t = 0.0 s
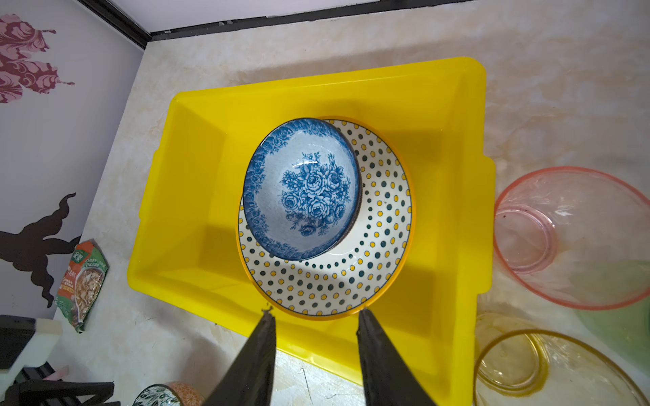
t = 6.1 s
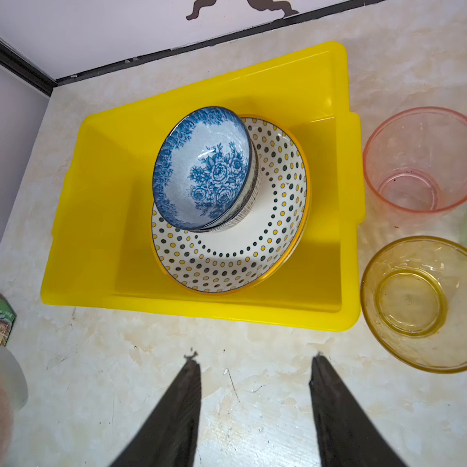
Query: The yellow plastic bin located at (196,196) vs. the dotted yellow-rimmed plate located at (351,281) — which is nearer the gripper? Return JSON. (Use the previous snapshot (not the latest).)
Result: {"estimate": "dotted yellow-rimmed plate"}
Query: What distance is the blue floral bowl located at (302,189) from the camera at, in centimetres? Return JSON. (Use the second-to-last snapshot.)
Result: {"estimate_cm": 25.0}
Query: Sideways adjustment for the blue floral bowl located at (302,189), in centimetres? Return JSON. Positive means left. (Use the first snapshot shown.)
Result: {"left_cm": 1.1}
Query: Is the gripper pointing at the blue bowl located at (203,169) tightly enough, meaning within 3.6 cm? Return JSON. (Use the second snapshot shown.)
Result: {"estimate": false}
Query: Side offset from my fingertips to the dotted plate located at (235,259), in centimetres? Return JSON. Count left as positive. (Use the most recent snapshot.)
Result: {"left_cm": 1.8}
